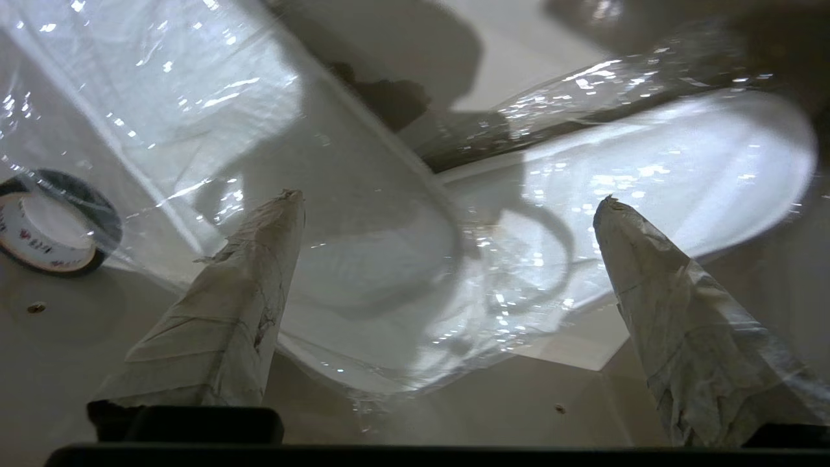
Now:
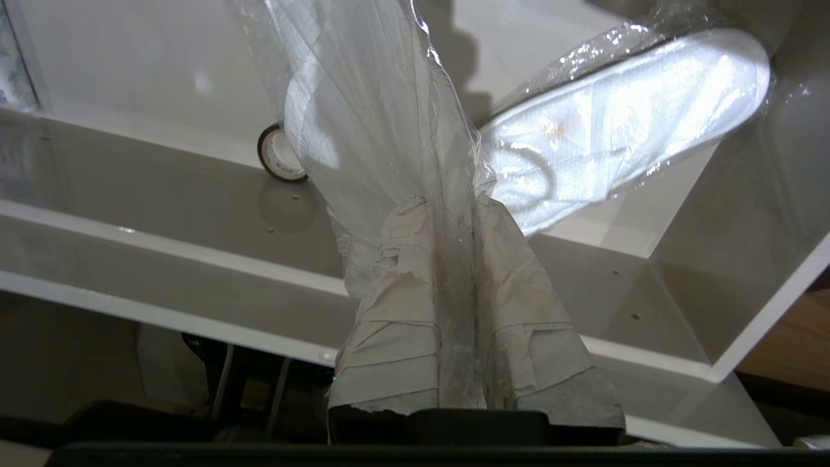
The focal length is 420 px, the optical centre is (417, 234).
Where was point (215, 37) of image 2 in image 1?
out of view
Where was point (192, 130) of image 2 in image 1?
out of view
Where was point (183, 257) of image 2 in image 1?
out of view
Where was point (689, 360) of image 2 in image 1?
out of view
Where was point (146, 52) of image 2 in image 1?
out of view
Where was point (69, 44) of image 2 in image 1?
out of view
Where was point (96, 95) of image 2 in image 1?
out of view
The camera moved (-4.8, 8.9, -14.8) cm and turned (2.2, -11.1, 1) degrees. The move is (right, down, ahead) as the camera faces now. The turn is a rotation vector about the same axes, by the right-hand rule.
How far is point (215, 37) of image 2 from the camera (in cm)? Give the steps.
Same point in image 1: out of view, so can't triangulate
Depth: about 36.5 cm
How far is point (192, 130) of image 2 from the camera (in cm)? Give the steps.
Same point in image 1: out of view, so can't triangulate
Depth: about 42.2 cm
